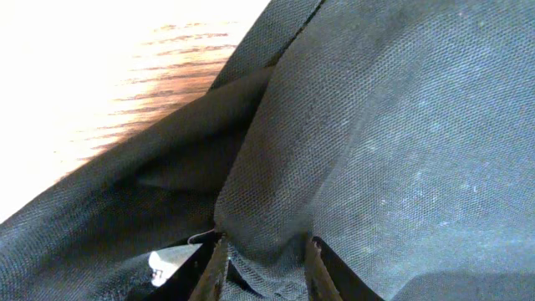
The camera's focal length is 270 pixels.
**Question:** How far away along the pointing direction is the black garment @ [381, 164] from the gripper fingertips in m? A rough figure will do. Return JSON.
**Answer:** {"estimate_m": 0.01}

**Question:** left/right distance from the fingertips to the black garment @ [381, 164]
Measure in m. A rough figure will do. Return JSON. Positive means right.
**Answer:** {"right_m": 0.04}

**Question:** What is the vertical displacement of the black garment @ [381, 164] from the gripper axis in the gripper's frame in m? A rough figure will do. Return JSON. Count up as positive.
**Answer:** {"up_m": 0.03}

